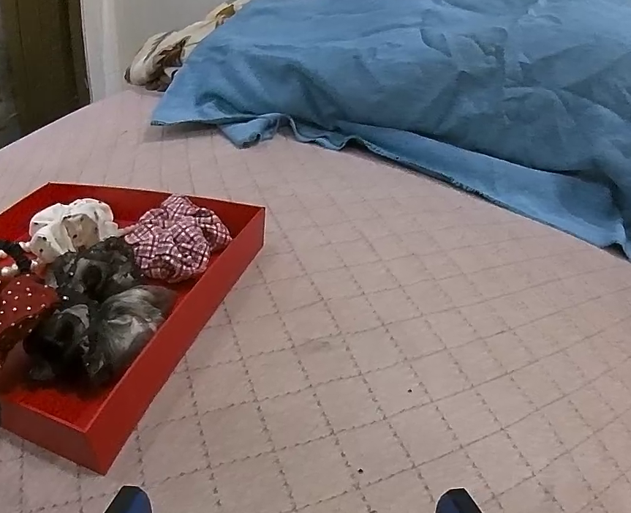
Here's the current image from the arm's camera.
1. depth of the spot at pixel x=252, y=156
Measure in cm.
Approximately 56.0cm.
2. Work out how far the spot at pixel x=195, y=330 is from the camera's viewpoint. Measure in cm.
Approximately 26.8cm.
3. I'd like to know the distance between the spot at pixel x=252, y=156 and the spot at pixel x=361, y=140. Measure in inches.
Approximately 6.0in.
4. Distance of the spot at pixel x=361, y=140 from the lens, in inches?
Approximately 23.9in.
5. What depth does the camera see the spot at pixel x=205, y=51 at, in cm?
Approximately 69.1cm.
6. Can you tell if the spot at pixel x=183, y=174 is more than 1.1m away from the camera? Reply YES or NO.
NO.
